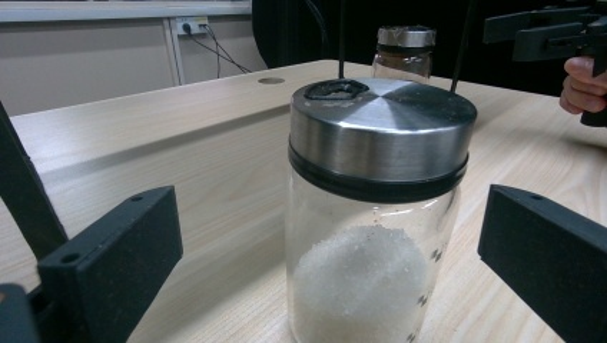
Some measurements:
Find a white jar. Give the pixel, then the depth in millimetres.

(375, 215), 89 millimeters

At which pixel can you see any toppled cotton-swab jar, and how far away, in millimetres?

This photo doesn't show any toppled cotton-swab jar.

